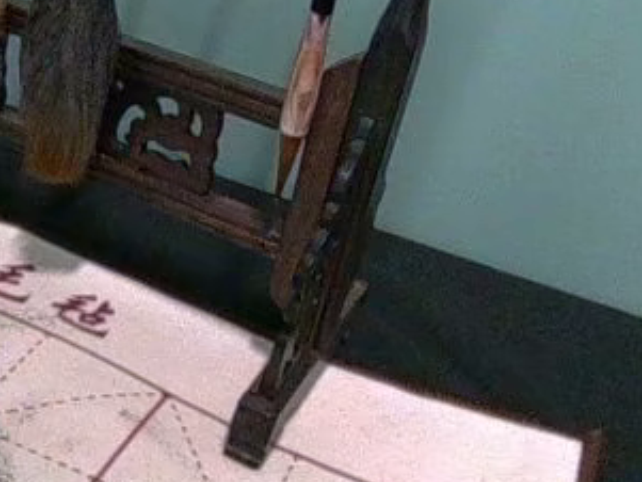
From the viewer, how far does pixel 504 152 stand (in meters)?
0.392

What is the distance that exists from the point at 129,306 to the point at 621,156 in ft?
0.719

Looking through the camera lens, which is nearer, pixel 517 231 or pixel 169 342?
pixel 169 342

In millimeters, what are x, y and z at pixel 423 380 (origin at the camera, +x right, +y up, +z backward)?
(38, -54, -329)

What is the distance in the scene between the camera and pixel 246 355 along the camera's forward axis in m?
0.318

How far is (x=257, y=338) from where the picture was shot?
327mm

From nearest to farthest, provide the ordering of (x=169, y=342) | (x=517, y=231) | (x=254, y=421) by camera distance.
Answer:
(x=254, y=421)
(x=169, y=342)
(x=517, y=231)

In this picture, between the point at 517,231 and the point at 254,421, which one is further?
the point at 517,231

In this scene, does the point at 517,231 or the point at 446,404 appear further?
the point at 517,231

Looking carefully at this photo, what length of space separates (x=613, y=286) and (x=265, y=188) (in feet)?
0.559

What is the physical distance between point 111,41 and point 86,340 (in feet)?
0.358

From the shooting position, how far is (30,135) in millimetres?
279

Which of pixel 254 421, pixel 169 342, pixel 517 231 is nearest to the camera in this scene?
pixel 254 421

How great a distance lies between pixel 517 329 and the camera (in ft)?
1.224

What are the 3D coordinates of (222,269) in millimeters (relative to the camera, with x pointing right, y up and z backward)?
(-43, -13, -361)

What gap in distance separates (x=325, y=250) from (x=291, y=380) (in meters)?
0.047

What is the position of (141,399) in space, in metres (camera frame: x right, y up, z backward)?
(-0.062, -0.055, -0.284)

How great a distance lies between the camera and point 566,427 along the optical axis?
324 mm

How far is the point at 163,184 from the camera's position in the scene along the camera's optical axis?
0.299 m

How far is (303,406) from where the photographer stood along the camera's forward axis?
0.301 metres

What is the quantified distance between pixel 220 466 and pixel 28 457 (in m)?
0.062

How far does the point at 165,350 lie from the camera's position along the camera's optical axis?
0.309 meters

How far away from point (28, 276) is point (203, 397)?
0.092 m
